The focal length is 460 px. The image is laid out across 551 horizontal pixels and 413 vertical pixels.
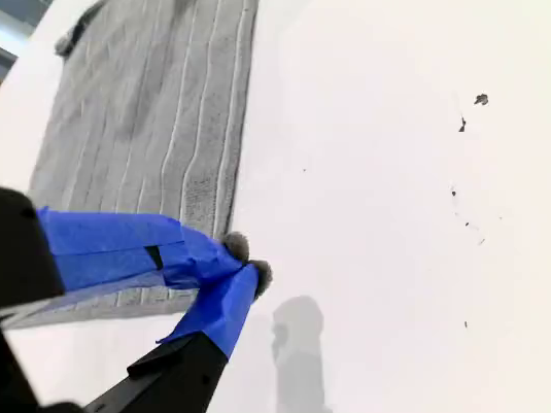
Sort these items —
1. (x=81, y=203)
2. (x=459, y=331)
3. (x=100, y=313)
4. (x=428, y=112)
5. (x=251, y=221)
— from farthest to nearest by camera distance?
(x=81, y=203), (x=100, y=313), (x=251, y=221), (x=428, y=112), (x=459, y=331)

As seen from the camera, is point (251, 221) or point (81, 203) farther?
point (81, 203)

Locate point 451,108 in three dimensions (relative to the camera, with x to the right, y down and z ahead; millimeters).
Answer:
(53, -29, 139)

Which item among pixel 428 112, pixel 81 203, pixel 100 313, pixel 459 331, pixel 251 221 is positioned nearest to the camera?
pixel 459 331

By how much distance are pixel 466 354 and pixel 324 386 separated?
0.04m

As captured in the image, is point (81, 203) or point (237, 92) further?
point (81, 203)

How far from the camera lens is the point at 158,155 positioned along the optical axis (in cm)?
26.7

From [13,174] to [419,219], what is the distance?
0.48 m

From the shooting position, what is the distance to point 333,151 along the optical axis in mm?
169

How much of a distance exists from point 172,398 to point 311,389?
6.7 cm

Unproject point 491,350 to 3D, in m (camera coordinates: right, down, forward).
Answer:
(0.051, 0.034, 0.109)

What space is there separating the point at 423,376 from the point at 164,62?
0.26m

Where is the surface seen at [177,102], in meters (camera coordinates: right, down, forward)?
(-0.056, -0.060, 0.271)

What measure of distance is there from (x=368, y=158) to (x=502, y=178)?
0.05 m

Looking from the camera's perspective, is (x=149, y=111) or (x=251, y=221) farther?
(x=149, y=111)

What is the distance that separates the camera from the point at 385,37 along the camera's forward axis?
17.0cm

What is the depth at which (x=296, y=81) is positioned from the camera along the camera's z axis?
200mm

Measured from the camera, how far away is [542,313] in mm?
103

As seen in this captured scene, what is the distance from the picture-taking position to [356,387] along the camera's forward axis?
13.1 cm

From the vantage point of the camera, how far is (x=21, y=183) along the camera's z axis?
1.516ft

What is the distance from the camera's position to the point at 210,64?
10.22 inches

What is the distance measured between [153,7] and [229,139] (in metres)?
0.19

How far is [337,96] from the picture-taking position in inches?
7.00
